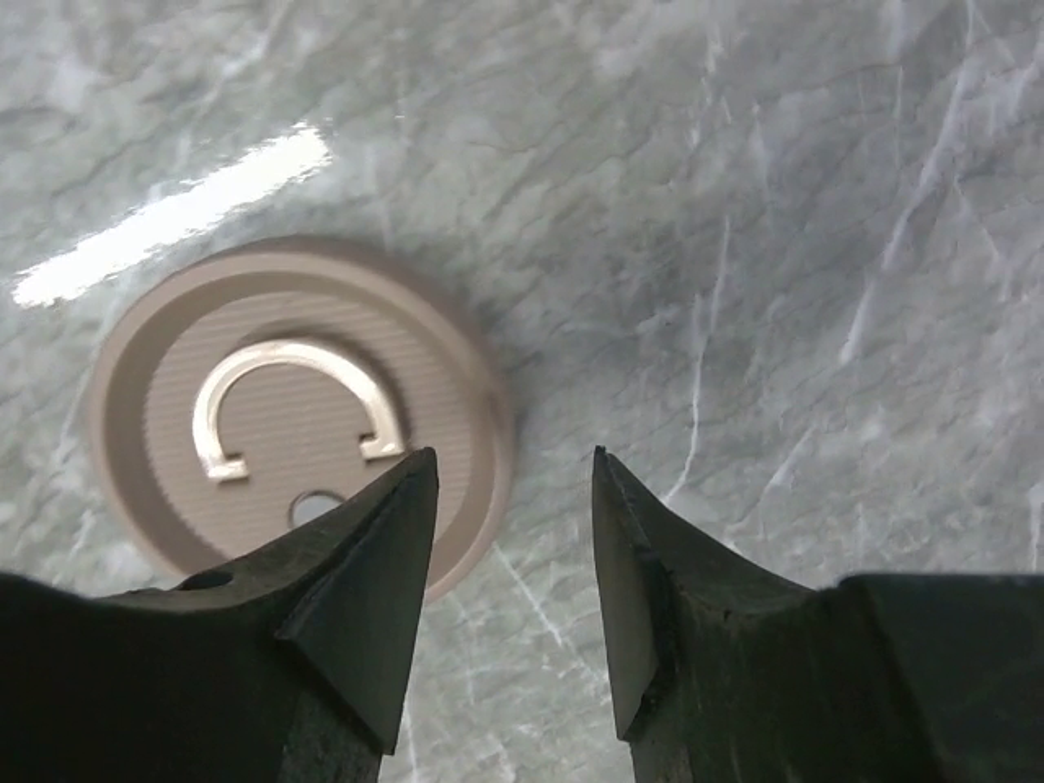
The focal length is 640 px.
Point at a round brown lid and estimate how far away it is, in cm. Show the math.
Position in the image: (281, 371)
Edges: (92, 390), (512, 434)
Size in pixels = √((512 − 92)² + (434 − 390)²) = 422 px
Real size ≈ 11.1 cm
Depth = focal length × real size ÷ size in pixels = 640 × 11.1 ÷ 422 = 16.8 cm
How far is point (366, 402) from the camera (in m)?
0.171
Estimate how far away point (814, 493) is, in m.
0.206
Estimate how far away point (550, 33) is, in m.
0.157
